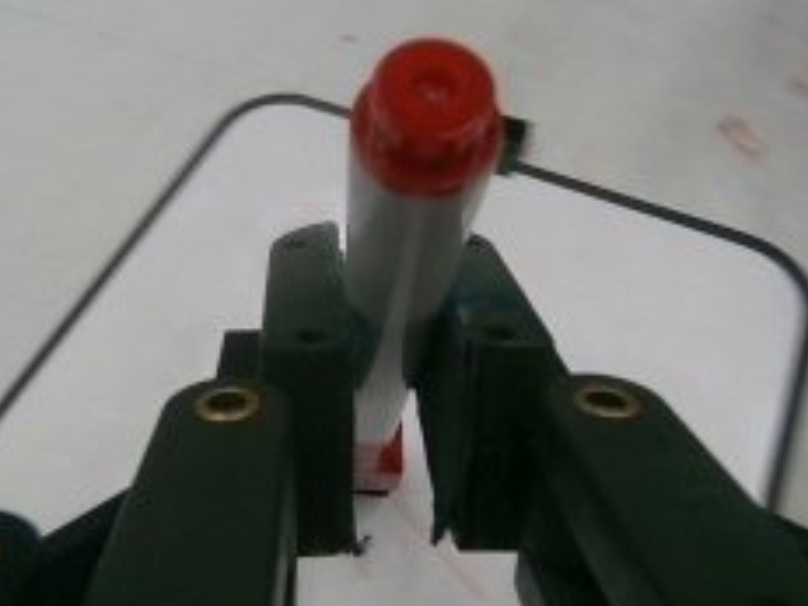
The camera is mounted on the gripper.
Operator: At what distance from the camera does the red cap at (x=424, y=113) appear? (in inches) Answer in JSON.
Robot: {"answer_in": 2.6}
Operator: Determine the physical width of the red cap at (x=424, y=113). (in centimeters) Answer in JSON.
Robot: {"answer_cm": 1.4}
